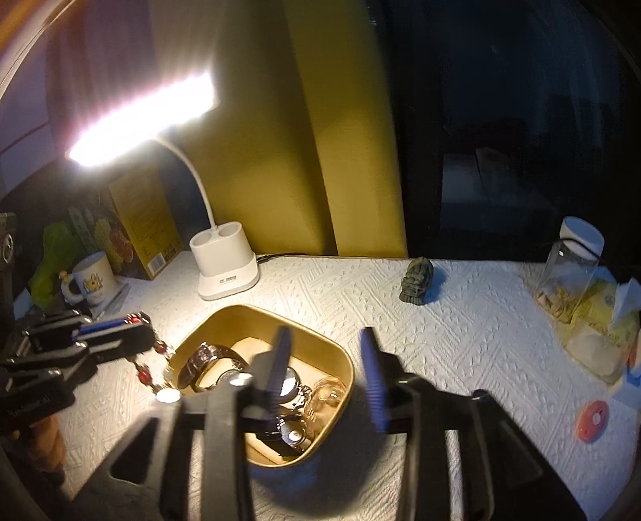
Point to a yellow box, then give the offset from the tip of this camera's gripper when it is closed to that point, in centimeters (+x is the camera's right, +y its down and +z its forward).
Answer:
(140, 229), offset (-35.2, -11.1, 23.9)

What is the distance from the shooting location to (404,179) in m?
0.321

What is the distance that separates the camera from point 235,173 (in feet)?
1.086

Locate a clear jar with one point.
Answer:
[569, 265]

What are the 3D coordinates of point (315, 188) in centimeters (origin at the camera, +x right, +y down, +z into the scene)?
(-1.3, -11.6, 34.6)

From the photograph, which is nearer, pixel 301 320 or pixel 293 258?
pixel 301 320

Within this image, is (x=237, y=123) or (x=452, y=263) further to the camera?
(x=452, y=263)

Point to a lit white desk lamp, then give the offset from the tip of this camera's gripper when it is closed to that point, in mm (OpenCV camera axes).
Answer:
(226, 269), offset (-157, -35, 242)

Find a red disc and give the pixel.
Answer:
[591,421]

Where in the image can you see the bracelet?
(146, 371)

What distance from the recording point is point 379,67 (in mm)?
181

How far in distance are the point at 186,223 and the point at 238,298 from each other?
0.256 m

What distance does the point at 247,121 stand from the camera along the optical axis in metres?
0.275

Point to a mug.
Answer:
(90, 281)

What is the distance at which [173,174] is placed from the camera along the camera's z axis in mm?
397

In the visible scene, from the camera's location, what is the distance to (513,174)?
38.2 centimetres

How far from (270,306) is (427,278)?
20.4 cm

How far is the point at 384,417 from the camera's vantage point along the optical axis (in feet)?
0.220

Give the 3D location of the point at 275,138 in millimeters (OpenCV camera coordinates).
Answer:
(-65, -174, 292)

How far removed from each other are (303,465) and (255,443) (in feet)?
0.153

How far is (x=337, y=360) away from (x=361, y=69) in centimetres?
27.8

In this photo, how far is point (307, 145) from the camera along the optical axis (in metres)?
0.300

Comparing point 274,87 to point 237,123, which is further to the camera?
point 237,123
